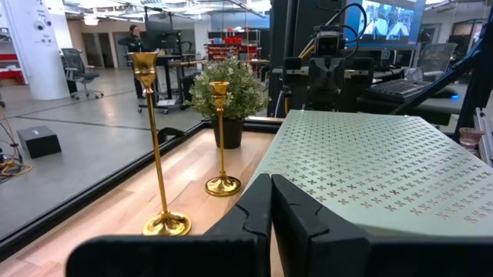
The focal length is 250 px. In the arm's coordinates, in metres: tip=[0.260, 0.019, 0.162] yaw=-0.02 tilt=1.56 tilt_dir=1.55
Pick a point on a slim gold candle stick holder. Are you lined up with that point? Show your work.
Slim gold candle stick holder: at (172, 223)
Spot straight below the gripper: below the picture
Offset right in the picture ≈ -0.126 m
Offset up in the picture ≈ 0.203 m
Picture right, in the arm's axes = (cos(yaw), sin(yaw)) = (cos(-0.02), sin(-0.02)) = (1.000, -0.020)
Picture up, in the arm's axes = (-sin(yaw), cos(yaw)) = (0.020, 1.000)
Move = offset right * picture right + offset up * picture up = -0.126 * (1.000, -0.020) + 0.203 * (0.020, 1.000) = (-0.122, 0.206) m
New position = tip + move = (0.260, 0.019) + (-0.122, 0.206) = (0.138, 0.225) m
Distance to move = sqrt((-0.122)^2 + 0.206^2) = 0.239 m
Lined up (within 0.02 m)? 0.239 >= 0.02, so no
